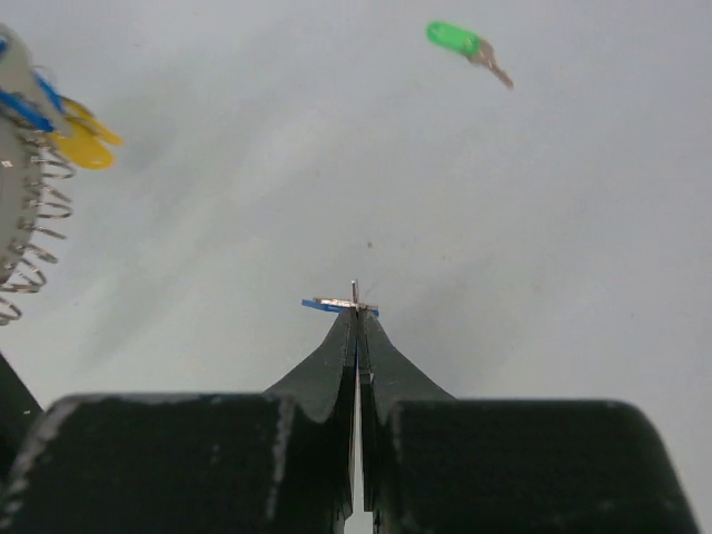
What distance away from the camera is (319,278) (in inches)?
12.79

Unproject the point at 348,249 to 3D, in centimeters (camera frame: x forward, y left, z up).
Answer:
(33.1, 1.0, 1.5)

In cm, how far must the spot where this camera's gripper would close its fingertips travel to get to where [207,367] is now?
19.7

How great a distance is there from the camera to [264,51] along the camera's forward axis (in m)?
0.363

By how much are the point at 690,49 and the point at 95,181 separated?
0.523 m

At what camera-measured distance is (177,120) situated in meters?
0.345

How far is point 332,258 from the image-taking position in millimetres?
329

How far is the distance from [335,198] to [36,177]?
19.0 centimetres

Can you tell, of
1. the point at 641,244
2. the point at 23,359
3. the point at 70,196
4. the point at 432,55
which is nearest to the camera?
the point at 23,359

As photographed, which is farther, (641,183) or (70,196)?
(641,183)

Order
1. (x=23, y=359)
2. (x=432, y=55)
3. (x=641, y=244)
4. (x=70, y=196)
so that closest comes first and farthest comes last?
(x=23, y=359)
(x=70, y=196)
(x=641, y=244)
(x=432, y=55)

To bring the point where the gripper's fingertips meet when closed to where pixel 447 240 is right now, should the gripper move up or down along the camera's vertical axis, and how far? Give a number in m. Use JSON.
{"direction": "up", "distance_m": 0.039}

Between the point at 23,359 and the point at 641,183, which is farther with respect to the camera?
the point at 641,183

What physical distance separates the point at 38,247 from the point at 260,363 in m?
0.184

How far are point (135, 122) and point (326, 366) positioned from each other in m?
0.331

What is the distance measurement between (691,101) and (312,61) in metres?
0.335

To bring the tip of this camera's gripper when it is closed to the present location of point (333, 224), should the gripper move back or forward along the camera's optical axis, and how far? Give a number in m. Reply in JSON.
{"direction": "forward", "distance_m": 0.185}

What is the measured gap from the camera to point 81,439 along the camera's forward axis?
3.2 cm

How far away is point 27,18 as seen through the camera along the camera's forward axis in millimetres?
355

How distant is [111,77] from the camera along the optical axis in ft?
1.145

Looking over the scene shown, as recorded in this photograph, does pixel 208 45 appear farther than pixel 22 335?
Yes

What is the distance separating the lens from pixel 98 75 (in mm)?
348

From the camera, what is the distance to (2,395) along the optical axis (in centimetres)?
29.6

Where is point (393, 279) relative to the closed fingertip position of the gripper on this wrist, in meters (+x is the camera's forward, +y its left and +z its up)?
(0.179, -0.025, 0.009)

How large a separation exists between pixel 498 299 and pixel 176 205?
0.255 m

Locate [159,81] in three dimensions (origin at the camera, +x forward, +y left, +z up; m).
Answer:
(0.351, 0.164, 0.153)

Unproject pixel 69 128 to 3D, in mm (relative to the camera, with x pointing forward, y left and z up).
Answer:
(231, 157, 76)
